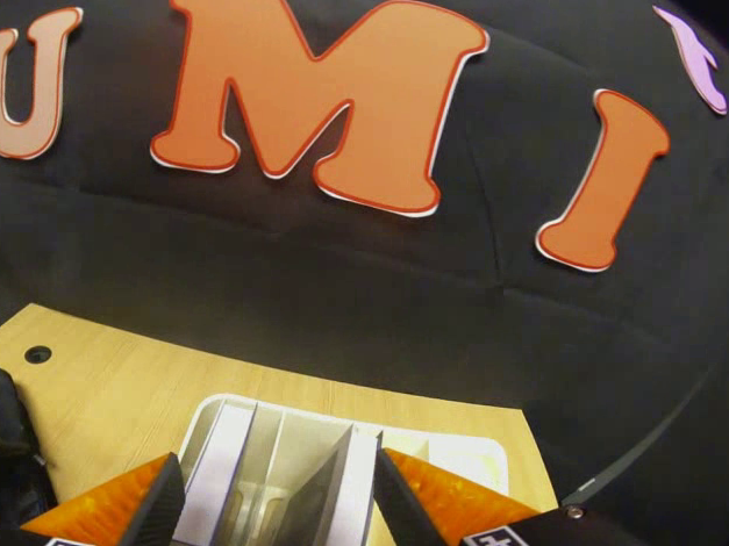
(1) Point (457, 158) is less than 10 inches from camera, true?
Solution: no
(2) Which one is more distant from the lens: point (122, 439) or point (509, 354)?
Solution: point (509, 354)
(3) What is the distance between the camera and point (72, 124)?
Solution: 15.0 inches
(4) If I drew a straight line from point (458, 275) to point (365, 300), how long would it be?
Solution: 5.6 inches
(5) How far back from the lens is point (458, 275)?
Solution: 20.5 inches
(6) How distant is point (72, 124) from point (122, 439)?
Solution: 21.2 inches
(7) Depth reading at point (365, 300)?
Solution: 21.5 inches
